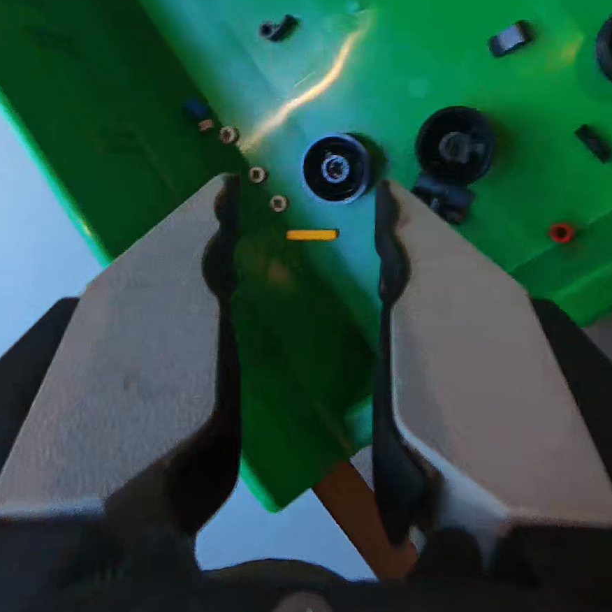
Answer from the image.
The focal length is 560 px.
Work out how far pixel (500, 506) is from the camera's viewpoint.
A) 3.1 cm B) 6.7 cm

B

Tell me the distance between the camera and pixel (571, 366).
A) 14.8 cm B) 8.2 cm

B

What's the camera depth reading for pixel (470, 305)?
A) 16.3 cm B) 9.2 cm C) 28.8 cm

B

